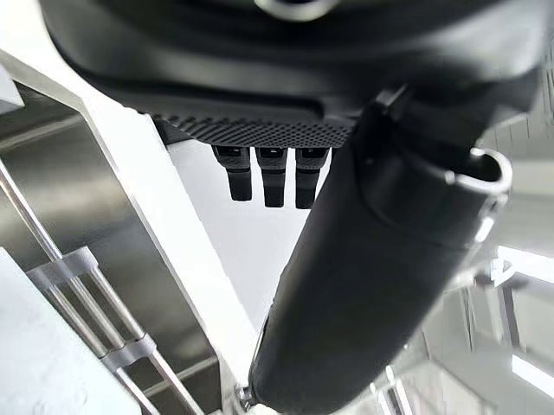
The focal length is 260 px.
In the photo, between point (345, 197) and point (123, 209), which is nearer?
point (345, 197)

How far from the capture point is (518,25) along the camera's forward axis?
37 millimetres

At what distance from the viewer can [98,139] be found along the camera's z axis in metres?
0.288

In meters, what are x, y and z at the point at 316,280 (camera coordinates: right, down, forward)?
(0.006, 0.013, 0.056)

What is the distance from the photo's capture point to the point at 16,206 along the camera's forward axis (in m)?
0.167

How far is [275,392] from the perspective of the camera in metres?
0.077

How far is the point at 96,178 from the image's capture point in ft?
0.941

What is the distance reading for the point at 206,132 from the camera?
81mm

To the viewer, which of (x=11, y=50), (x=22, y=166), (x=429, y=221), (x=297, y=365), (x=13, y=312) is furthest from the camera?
(x=22, y=166)

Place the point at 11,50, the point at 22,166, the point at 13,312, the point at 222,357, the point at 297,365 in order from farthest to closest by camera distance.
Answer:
the point at 222,357 → the point at 22,166 → the point at 11,50 → the point at 13,312 → the point at 297,365

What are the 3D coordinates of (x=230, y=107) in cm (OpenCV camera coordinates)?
(-1.2, -2.3, 5.3)

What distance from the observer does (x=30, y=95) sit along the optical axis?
8.31 inches

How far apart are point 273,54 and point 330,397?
0.081 m

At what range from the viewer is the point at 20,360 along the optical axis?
0.103 metres

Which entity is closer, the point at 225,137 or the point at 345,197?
the point at 345,197

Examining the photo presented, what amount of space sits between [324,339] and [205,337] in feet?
1.195

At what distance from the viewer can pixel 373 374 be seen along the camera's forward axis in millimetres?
64

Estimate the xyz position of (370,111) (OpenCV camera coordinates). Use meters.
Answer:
(0.014, -0.020, 0.047)

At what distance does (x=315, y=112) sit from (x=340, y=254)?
0.096 ft

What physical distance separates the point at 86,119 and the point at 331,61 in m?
0.345

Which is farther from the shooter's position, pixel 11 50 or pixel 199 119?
pixel 11 50

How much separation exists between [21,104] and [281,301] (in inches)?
10.27
